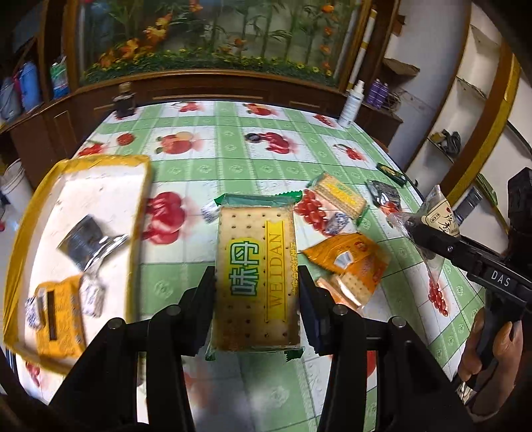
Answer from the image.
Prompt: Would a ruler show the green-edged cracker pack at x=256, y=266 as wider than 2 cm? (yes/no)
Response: yes

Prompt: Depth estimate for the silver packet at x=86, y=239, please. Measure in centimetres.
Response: 17.6 cm or so.

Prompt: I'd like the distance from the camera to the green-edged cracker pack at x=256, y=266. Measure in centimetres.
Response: Looks like 11.0 cm.

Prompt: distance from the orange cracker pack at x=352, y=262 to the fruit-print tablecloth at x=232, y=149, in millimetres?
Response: Approximately 285 mm.

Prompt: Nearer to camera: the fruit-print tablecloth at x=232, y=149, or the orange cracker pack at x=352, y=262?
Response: The orange cracker pack, I think.

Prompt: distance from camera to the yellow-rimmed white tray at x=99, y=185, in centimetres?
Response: Roughly 25.3 cm from the viewpoint.

